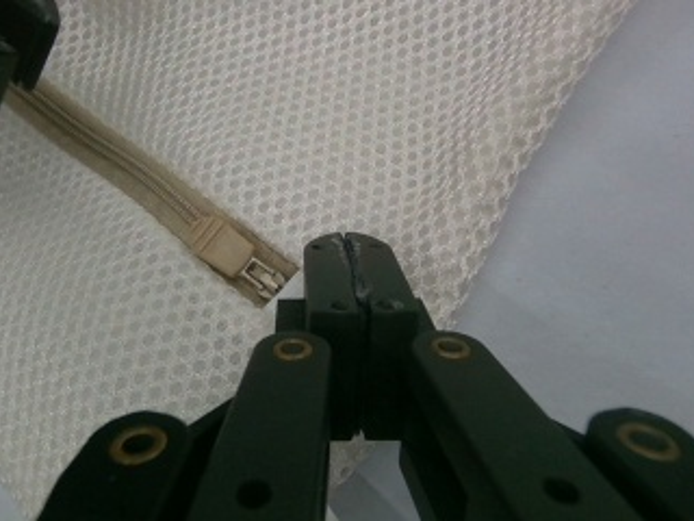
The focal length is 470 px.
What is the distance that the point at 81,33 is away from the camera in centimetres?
13.9

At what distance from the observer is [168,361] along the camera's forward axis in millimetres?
95

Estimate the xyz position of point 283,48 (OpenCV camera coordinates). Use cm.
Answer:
(-1.9, -6.1, 13.5)

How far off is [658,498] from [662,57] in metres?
0.12

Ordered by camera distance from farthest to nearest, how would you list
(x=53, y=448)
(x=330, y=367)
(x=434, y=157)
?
(x=434, y=157) → (x=53, y=448) → (x=330, y=367)

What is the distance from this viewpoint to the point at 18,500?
0.09 meters

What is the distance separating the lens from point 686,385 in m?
0.10

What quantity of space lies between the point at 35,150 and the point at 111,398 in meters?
0.08

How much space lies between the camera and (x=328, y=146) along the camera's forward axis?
125 mm

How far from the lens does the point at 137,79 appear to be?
0.14m

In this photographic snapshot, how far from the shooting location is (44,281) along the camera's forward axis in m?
0.12

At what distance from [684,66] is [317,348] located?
12.6 centimetres

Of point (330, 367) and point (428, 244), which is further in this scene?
point (428, 244)

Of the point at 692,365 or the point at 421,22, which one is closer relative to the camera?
the point at 692,365

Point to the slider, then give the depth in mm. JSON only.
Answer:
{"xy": [243, 259], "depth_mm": 114}

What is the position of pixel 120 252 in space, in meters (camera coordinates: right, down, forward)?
(-0.059, -0.002, 0.118)

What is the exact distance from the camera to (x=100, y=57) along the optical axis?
13.9 cm
